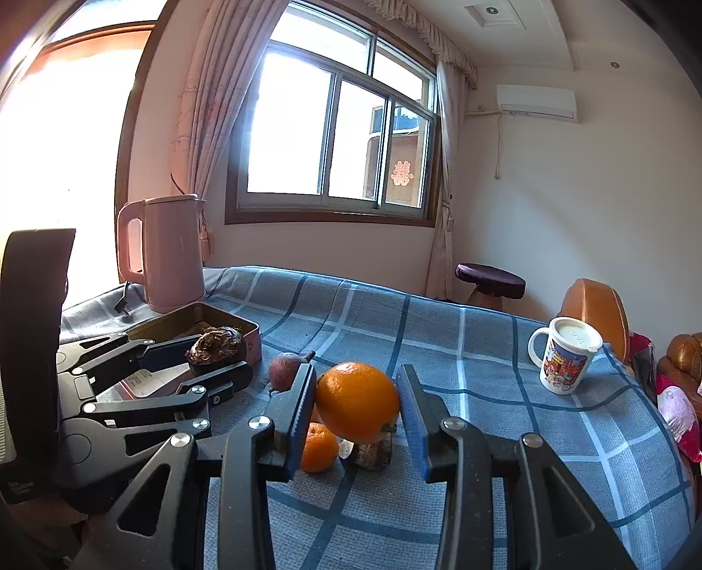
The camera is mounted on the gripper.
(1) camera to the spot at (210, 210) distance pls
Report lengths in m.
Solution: 1.05 m.
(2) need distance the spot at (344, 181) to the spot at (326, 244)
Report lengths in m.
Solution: 0.47 m.
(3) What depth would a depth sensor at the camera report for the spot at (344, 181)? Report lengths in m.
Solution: 1.66 m.
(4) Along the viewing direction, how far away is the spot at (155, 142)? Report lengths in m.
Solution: 0.75 m.
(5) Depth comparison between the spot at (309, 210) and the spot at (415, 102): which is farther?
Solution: The spot at (415, 102).
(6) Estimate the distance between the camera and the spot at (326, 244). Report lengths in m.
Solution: 1.59 m.
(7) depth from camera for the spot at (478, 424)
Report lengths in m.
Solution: 0.26 m.
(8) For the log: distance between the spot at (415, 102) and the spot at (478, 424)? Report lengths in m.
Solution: 2.33 m.
